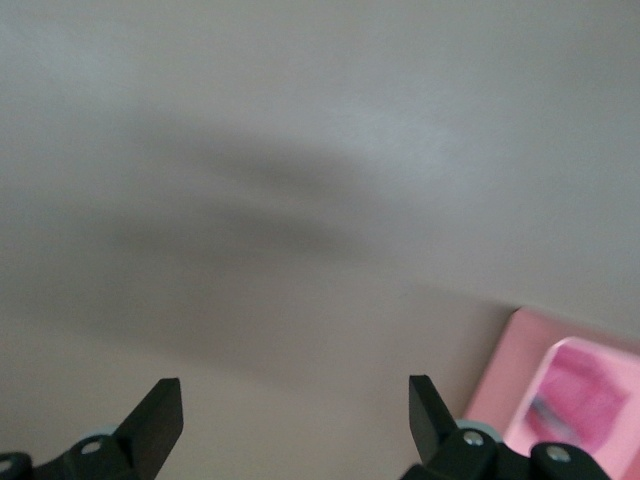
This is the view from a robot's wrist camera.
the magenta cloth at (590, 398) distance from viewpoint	48 cm
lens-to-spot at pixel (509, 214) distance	44 cm
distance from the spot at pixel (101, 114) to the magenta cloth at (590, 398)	68 cm
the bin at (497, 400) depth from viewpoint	44 cm
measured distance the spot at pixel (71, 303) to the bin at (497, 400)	53 cm
